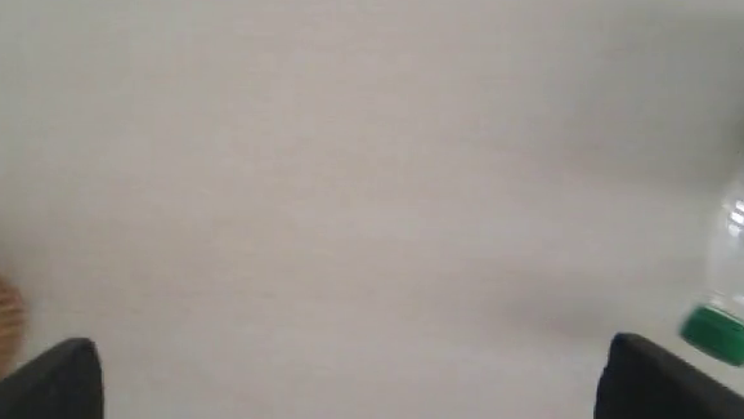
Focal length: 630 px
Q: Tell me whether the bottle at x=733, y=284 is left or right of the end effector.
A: Right
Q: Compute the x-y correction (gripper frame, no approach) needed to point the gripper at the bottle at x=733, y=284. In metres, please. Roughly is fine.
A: Right by 0.20 meters; down by 0.08 meters
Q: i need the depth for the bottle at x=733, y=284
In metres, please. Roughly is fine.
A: ~0.33 meters
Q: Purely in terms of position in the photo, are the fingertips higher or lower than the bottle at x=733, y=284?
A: Lower
